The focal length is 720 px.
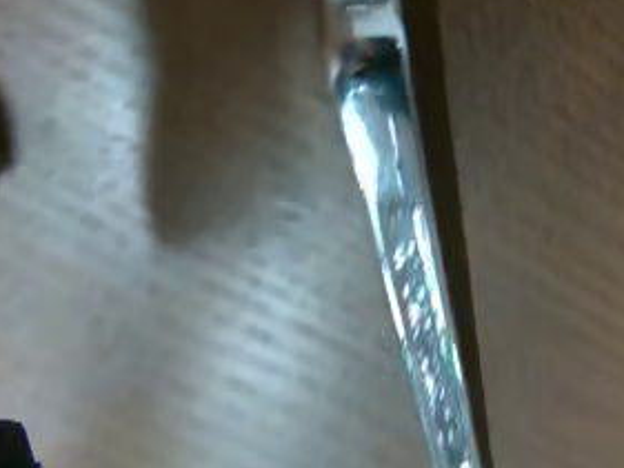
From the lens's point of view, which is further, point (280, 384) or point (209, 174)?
point (280, 384)

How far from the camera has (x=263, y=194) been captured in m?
0.12

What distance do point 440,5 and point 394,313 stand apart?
0.169 feet

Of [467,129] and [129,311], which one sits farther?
[129,311]

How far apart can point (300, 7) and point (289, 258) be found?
4.3cm

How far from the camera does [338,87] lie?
4.01 inches

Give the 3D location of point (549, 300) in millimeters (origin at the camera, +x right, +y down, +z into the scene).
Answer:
(43, 12, 126)

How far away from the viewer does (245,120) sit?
0.371ft

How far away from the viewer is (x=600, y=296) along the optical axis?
12.5 centimetres

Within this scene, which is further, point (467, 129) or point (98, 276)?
point (98, 276)

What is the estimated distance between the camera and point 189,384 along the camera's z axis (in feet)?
0.47

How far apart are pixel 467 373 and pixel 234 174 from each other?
59 mm

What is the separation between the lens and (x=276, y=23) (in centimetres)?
10.4

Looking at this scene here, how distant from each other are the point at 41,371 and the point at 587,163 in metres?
0.11

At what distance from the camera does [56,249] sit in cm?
12.9

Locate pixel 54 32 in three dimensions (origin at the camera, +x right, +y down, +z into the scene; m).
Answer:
(-0.037, -0.030, 0.108)

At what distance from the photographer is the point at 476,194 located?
0.381 ft
